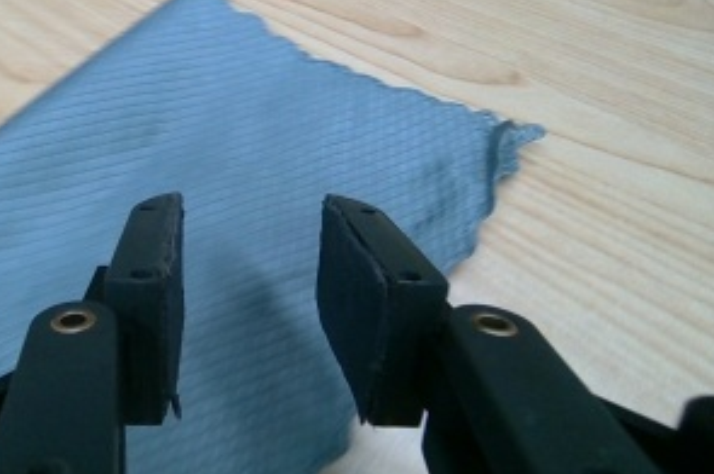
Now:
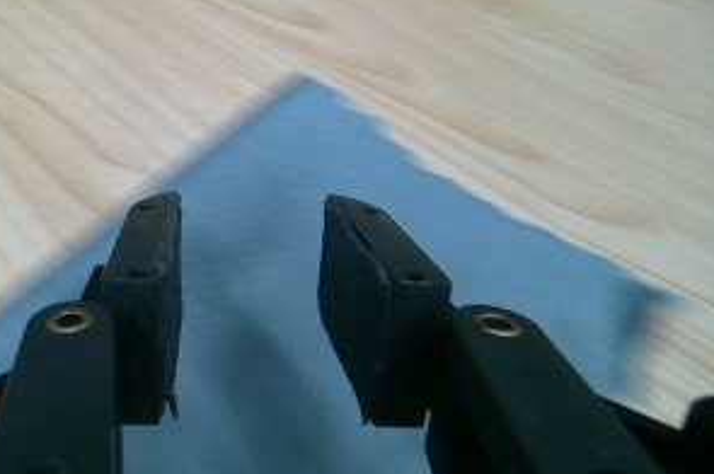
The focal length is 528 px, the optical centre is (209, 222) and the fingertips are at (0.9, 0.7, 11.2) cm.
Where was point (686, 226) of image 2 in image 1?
[550, 77]
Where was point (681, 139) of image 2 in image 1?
[553, 6]
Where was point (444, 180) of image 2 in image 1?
[330, 64]
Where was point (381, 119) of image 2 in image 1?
[269, 16]
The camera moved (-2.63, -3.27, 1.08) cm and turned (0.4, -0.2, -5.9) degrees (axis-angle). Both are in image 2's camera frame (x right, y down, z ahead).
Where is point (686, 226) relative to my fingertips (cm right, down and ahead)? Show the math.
In image 1: (550, 77)
Lens distortion: small
Without the rotation = (550, 77) rotated by (-0.4, 0.2, 5.9) degrees = (565, 117)
Shift in x = 565 - 686 = -121 px
Pixels from centre = 565 - 209 = 356 px
Depth = (focal length · move right - pixels from centre · move ahead) / shift = (528 · (-2.63) - 356 · 1.08) / (-121) = (-1388.64 - 384.48) / (-121) = -1773.12 / (-121) = 14.7 cm
Right of the camera = (x - centre x) · depth / focal length = (686 - 209) · 14.7 / 528 = 13.3 cm
Down from the camera = (y - centre y) · depth / focal length = (226 - 222) · 14.7 / 528 = 0.1 cm
Offset = (right, down, depth) - fingertips = (13.3, 0.1, 14.7) - (0.9, 0.7, 11.2) = (12.4, -0.6, 3.5) cm
Would closing now pinch that exact spot? no
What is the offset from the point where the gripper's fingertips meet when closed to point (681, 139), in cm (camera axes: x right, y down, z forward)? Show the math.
In image 1: (553, 6)
Lens distortion: small
Without the rotation = (553, 6) rotated by (-0.4, 0.2, 5.9) degrees = (575, 46)
Shift in x = 575 - 681 = -106 px
Pixels from centre = 575 - 209 = 366 px
Depth = (focal length · move right - pixels from centre · move ahead) / shift = (528 · (-2.63) - 366 · 1.08) / (-106) = (-1388.64 - 395.28) / (-106) = -1783.92 / (-106) = 16.8 cm
Right of the camera ≈ 15.2 cm
Down from the camera ≈ -2.7 cm
Offset = (right, down, depth) - fingertips = (15.2, -2.7, 16.8) - (0.9, 0.7, 11.2) = (14.3, -3.4, 5.6) cm
Would closing now pinch that exact spot? no
